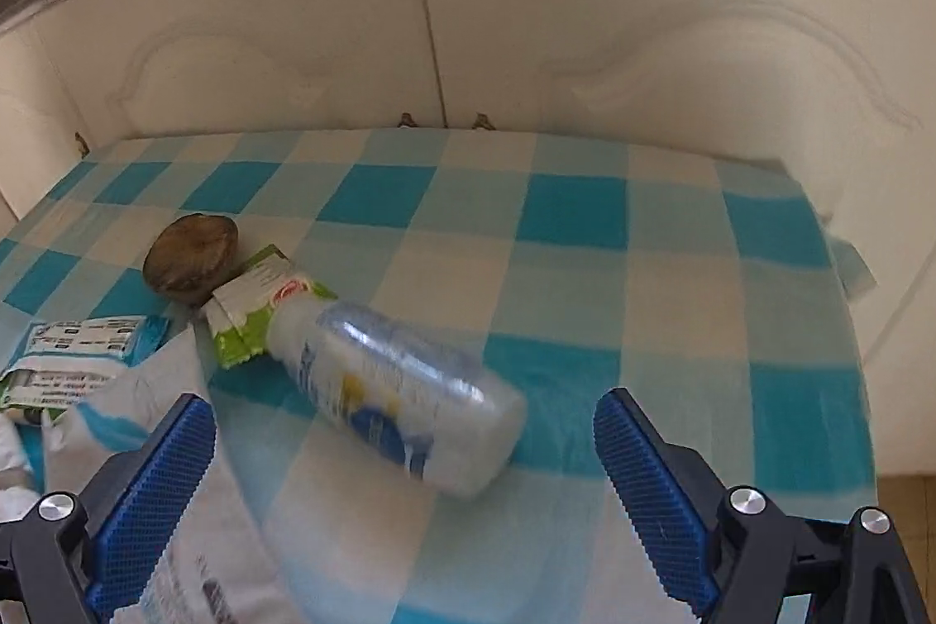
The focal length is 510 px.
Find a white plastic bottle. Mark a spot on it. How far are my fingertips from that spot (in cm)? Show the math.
Where the fingertips would meet: pixel (414, 401), depth ≈ 12.9 cm
White plastic bottle: pixel (440, 415), depth ≈ 14.0 cm
Ahead = object depth - fingertip depth = 14.0 - 12.9 = 1.1 cm
Right of the fingertips ≈ 0.7 cm
Down from the fingertips ≈ 0.7 cm
Straight-line distance = √(ahead² + right² + down²) = √(1.1² + 0.7² + 0.7²) = 1.5 cm
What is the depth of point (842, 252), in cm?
23.6
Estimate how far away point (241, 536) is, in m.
0.143
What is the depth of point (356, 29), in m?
0.304
